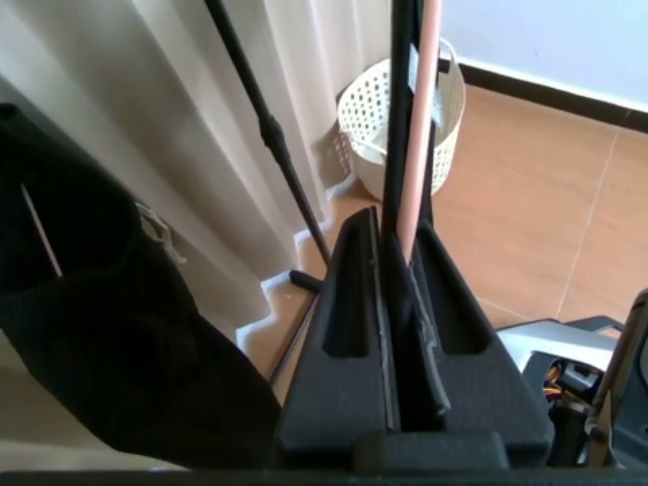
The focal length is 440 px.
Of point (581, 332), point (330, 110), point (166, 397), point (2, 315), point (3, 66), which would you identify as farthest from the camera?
point (330, 110)

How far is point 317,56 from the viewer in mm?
1118

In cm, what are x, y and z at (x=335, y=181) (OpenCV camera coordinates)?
(4.2, -21.5, 154.9)

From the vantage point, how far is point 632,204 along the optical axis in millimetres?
1377

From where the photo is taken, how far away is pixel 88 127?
27.50 inches

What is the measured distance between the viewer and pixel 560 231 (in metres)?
1.392

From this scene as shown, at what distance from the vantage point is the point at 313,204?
1.427 metres

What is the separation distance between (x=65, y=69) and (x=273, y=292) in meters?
0.953

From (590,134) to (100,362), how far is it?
5.563 ft

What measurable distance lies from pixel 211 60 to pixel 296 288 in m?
0.793

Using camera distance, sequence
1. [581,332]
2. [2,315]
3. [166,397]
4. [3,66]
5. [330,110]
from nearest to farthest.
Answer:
[2,315]
[166,397]
[3,66]
[581,332]
[330,110]

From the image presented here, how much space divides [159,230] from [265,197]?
0.660 m

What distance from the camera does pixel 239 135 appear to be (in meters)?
1.041

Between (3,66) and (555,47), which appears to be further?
(555,47)

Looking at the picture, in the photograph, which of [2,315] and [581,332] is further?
[581,332]

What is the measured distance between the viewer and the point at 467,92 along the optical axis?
67.27 inches

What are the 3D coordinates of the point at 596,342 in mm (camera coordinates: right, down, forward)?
(633, 231, 984)

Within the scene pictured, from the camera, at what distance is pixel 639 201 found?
1.374 meters

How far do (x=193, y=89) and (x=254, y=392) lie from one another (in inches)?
20.73

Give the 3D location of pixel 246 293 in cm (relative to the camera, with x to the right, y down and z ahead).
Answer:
(-21.5, 14.1, 125.8)

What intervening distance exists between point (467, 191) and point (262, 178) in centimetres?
74.0

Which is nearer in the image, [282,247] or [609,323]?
[609,323]

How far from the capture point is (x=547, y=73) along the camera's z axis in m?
1.498
